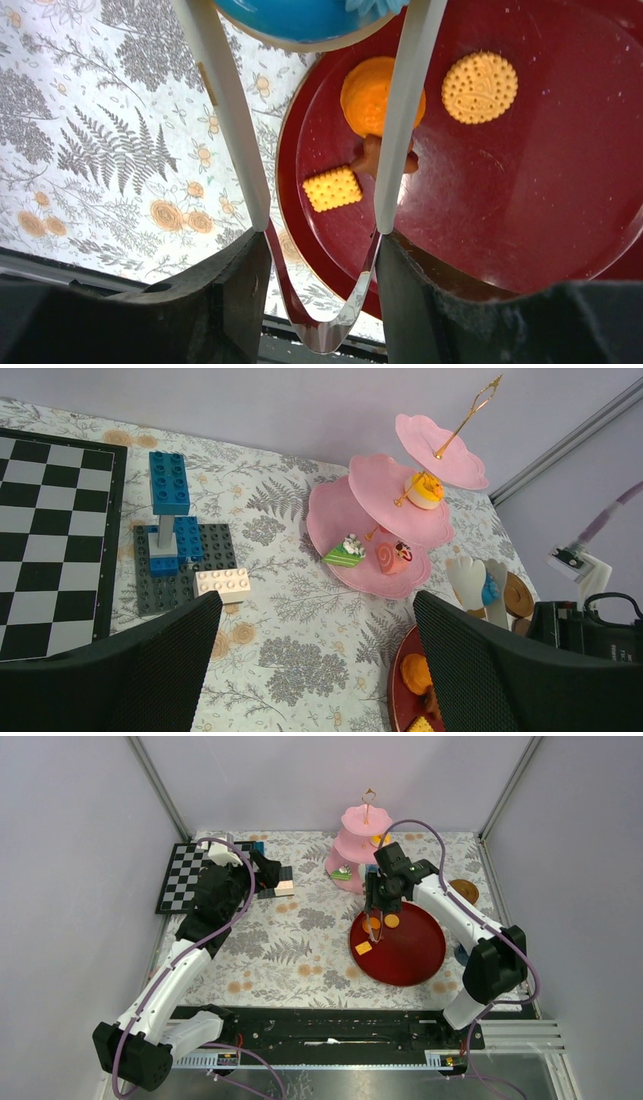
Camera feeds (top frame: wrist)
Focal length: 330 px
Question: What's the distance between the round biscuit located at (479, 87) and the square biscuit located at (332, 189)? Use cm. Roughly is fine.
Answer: 14 cm.

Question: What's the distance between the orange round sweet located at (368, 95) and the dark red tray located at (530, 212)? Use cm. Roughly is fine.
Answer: 17 cm.

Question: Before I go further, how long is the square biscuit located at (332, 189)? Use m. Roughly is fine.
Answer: 0.05 m.

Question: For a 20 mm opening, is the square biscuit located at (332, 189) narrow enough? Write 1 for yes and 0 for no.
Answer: 0

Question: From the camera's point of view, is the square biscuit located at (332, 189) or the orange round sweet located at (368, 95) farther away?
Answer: The square biscuit.

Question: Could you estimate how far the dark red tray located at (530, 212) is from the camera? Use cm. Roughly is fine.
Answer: 26 cm.

